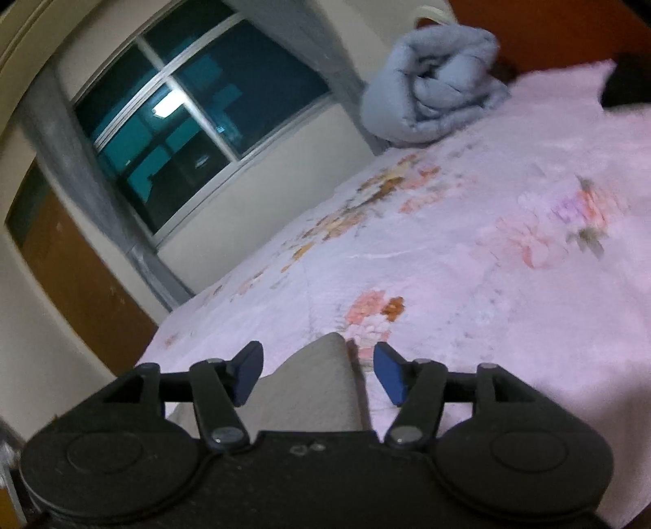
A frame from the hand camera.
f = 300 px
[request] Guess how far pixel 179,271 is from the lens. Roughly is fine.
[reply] around 195 cm
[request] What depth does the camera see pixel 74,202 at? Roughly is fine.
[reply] around 156 cm
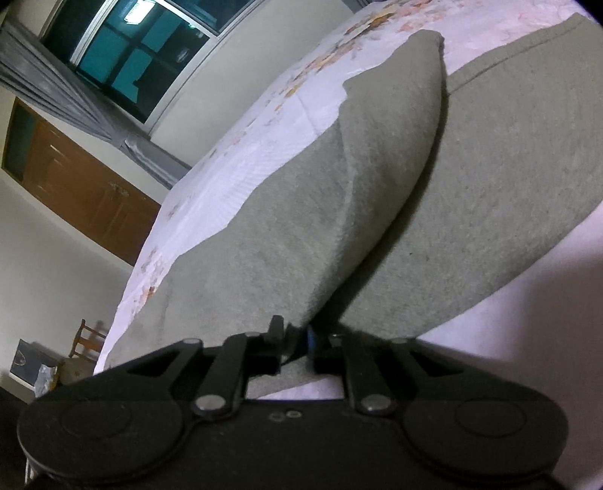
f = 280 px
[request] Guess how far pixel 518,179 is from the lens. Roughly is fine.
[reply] around 10 cm
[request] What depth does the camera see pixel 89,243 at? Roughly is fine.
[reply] around 220 cm
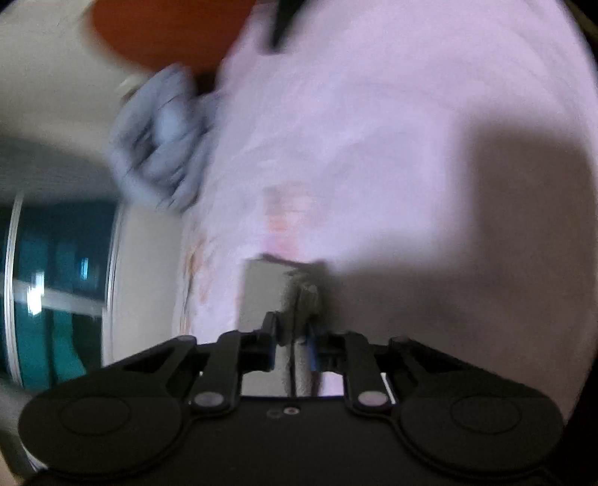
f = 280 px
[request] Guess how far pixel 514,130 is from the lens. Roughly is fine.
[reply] around 8 cm
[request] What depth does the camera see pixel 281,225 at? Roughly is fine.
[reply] around 25 cm
